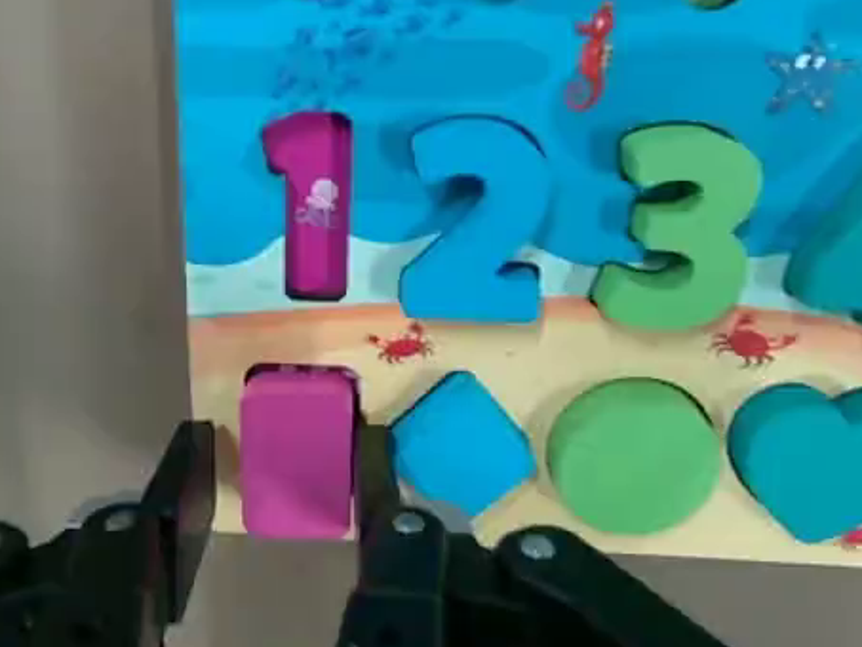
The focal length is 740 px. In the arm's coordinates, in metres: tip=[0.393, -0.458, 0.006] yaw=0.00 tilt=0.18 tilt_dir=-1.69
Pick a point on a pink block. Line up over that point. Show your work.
Pink block: pixel (295, 411)
Going straight down, the gripper lands at: (287, 461)
Error right in the picture: about 0.003 m
Error up in the picture: about 0.018 m
Picture right, in the arm's axes = (cos(yaw), sin(yaw)) = (cos(0.00), sin(0.00)) = (1.000, 0.000)
Picture up, in the arm's axes = (-sin(yaw), cos(yaw)) = (0.000, 1.000)
Move = error right * picture right + error up * picture up = 0.003 * (1.000, 0.000) + 0.018 * (0.000, 1.000) = (0.003, 0.018) m
Goal = tip + move = (0.393, -0.458) + (0.003, 0.018) = (0.396, -0.440) m
Distance to move = sqrt(0.003^2 + 0.018^2) = 0.018 m
Lined up already (within 0.02 m)? 0.018 < 0.02, so yes
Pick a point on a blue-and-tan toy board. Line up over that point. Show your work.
Blue-and-tan toy board: pixel (554, 39)
Going straight down, the gripper lands at: (287, 461)
Error right in the picture: about 0.048 m
Error up in the picture: about 0.087 m
Picture right, in the arm's axes = (cos(yaw), sin(yaw)) = (cos(0.00), sin(0.00)) = (1.000, 0.000)
Picture up, in the arm's axes = (-sin(yaw), cos(yaw)) = (0.000, 1.000)
Move = error right * picture right + error up * picture up = 0.048 * (1.000, 0.000) + 0.087 * (0.000, 1.000) = (0.048, 0.087) m
Goal = tip + move = (0.393, -0.458) + (0.048, 0.087) = (0.441, -0.371) m
Distance to move = sqrt(0.048^2 + 0.087^2) = 0.099 m
Lined up already (within 0.02 m)? 0.099 >= 0.02, so no
